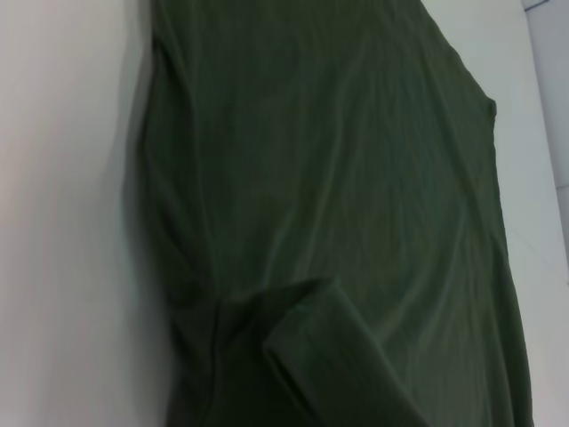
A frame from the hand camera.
which nearer pixel (x=225, y=211) or pixel (x=79, y=112): Pixel (x=79, y=112)
which nearer pixel (x=551, y=334) or pixel (x=254, y=386): Pixel (x=254, y=386)
which nearer pixel (x=292, y=92) or pixel (x=84, y=319): Pixel (x=84, y=319)
